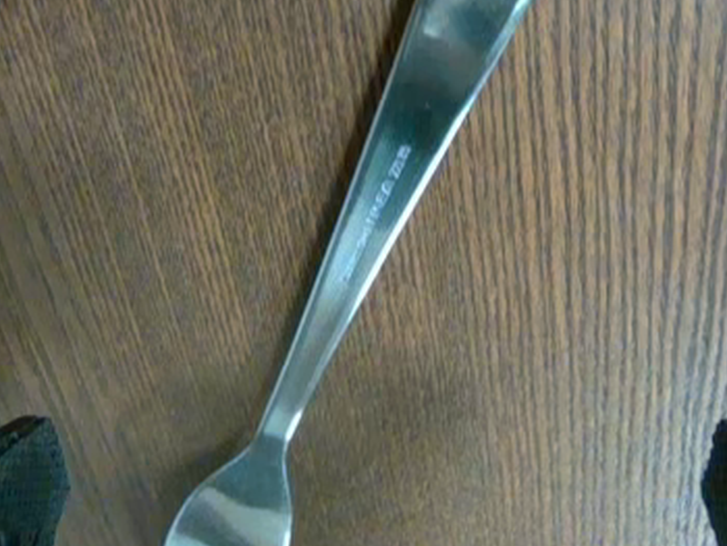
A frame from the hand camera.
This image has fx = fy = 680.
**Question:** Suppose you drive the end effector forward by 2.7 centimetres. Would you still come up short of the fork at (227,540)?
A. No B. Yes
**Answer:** B. Yes

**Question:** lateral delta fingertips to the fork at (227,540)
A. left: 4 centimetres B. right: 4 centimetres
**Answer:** A. left: 4 centimetres

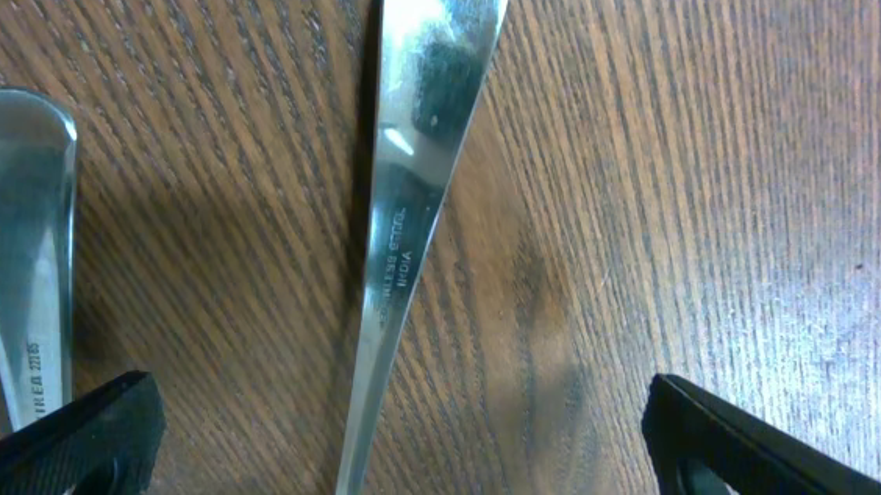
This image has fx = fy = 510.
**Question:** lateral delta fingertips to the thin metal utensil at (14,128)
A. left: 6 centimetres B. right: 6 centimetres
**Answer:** A. left: 6 centimetres

